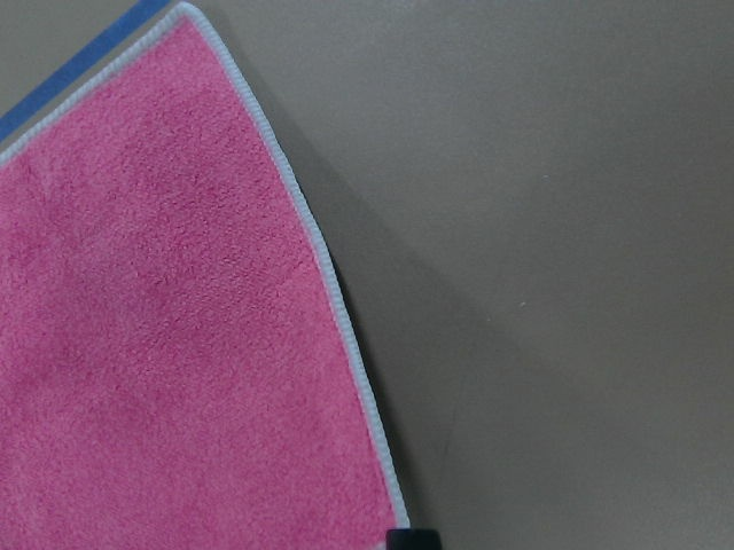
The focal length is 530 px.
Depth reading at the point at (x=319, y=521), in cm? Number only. 22.2
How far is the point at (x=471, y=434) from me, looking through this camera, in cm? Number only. 21.7
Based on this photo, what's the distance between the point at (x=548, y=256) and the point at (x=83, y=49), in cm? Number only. 23.4
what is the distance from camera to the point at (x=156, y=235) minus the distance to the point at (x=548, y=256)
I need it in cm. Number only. 3.2
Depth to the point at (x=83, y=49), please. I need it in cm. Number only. 25.2
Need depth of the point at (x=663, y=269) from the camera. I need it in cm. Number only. 20.2
